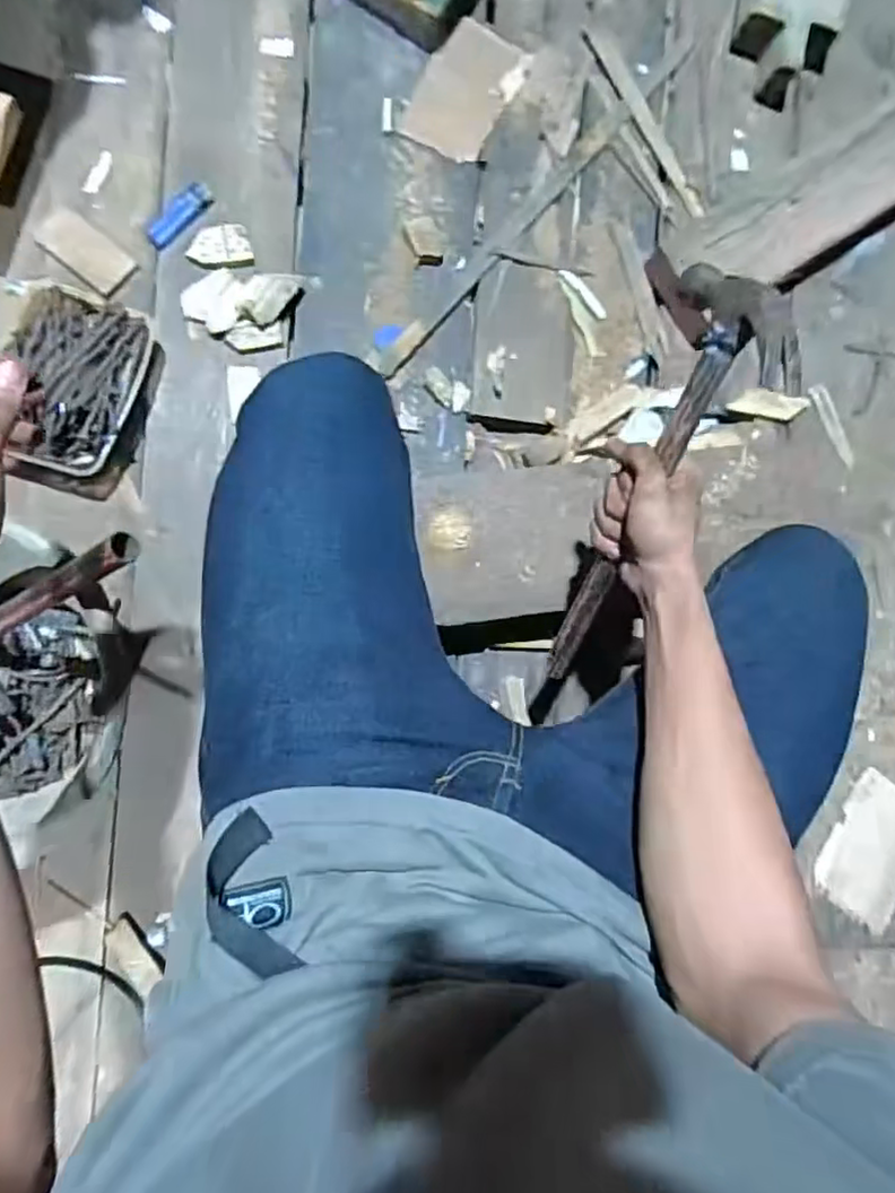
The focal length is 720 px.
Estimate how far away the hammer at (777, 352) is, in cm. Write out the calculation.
Opposite edges: (702, 262), (567, 675)
True size parallel to the image plane ≈ 31.2 cm
Size in the image = √((702 - 567)² + (675 - 262)²) = 435 px
Depth = focal length × true size / size in the image = 720 × 31.2 / 435 = 51.6 cm
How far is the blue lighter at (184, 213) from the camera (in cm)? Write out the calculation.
Opposite edges: (149, 242), (206, 187)
True size parallel to the image plane ≈ 8.1 cm
Size in the image = √((206 - 149)² + (242 - 187)²) = 79 px
Depth = focal length × true size / size in the image = 720 × 8.1 / 79 = 73.8 cm
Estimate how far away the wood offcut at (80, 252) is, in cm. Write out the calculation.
Opposite edges: (45, 218), (125, 282)
True size parallel to the image plane ≈ 10.4 cm
Size in the image = √((125 - 45)² + (282 - 218)²) = 102 px
Depth = focal length × true size / size in the image = 720 × 10.4 / 102 = 73.4 cm
